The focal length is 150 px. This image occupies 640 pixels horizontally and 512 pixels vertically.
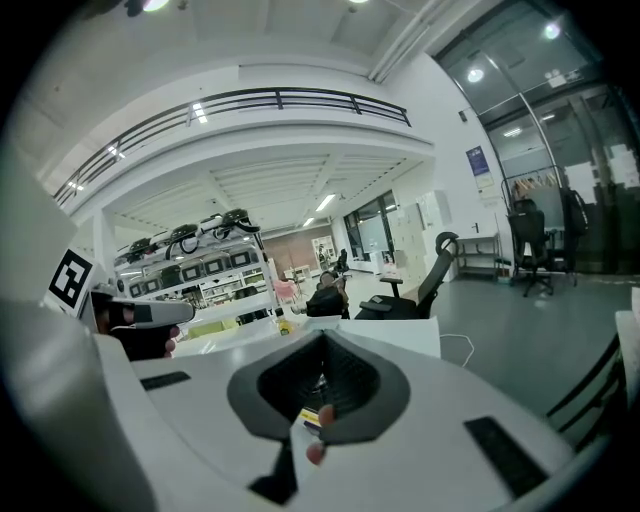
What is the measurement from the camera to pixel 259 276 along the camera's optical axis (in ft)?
19.976

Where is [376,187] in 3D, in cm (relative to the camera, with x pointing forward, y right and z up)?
(395.7, 148.4, 200.3)

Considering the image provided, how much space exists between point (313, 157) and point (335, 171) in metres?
0.802

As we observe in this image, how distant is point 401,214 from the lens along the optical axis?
299.3 cm

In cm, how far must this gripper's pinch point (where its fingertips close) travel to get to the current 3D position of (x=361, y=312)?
136.3

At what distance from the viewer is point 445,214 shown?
7.427 ft

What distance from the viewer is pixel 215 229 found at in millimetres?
1281

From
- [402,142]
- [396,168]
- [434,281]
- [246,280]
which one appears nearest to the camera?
[434,281]

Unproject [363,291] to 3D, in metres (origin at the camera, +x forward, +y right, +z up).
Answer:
(3.687, 0.983, -0.852)

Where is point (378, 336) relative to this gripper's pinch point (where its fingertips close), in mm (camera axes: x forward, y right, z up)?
(437, 222, -261)

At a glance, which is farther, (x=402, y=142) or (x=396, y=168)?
(x=396, y=168)

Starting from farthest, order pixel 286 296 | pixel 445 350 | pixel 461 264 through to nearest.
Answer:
pixel 286 296 → pixel 461 264 → pixel 445 350

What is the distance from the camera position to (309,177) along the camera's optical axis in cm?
286.8

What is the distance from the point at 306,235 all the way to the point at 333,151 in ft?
14.790

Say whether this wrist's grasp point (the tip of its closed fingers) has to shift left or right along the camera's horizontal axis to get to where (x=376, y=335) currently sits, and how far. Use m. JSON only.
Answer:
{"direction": "right", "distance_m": 0.216}

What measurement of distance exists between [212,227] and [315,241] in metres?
4.789

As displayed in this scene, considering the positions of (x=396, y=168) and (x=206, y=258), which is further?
(x=396, y=168)

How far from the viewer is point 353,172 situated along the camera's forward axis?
121.09 inches

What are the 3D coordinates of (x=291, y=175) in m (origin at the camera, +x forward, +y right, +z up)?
(2.599, -0.617, 1.544)

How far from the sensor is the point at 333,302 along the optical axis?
68.03 inches

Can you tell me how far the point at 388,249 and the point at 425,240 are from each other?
1927mm

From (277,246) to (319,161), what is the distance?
4.197 metres

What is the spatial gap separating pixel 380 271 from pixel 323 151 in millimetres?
3686

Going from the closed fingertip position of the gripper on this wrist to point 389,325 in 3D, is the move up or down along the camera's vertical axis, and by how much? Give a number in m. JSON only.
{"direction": "down", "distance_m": 0.237}

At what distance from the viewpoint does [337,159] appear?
6.962ft

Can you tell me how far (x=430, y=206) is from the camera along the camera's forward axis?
237.8cm

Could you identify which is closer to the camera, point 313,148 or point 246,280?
point 313,148
